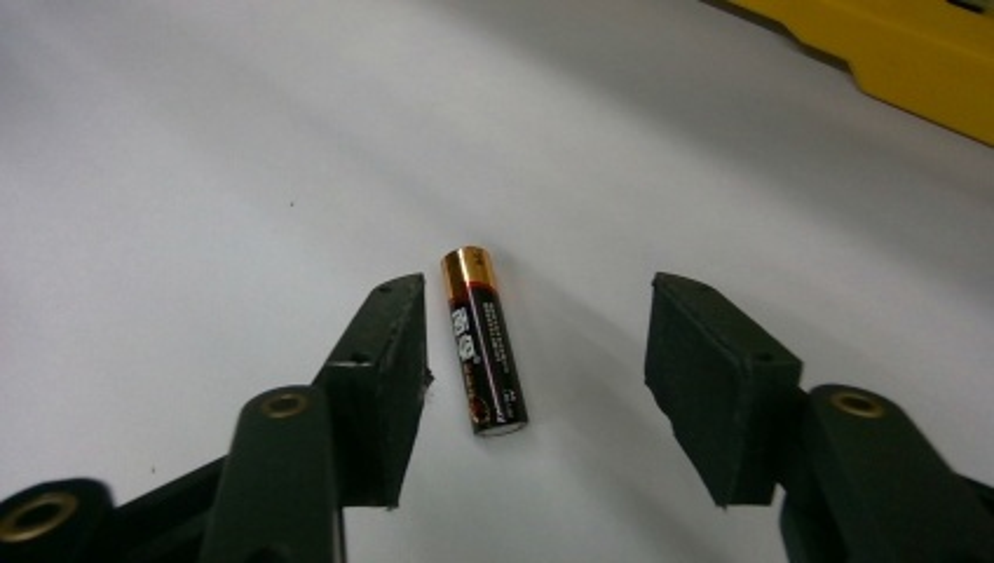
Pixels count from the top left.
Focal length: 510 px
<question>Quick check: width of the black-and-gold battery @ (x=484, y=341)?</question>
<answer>1.2 centimetres</answer>
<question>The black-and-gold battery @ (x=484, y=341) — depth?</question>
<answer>12.7 centimetres</answer>
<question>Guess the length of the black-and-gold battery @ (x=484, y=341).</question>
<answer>4.9 centimetres</answer>
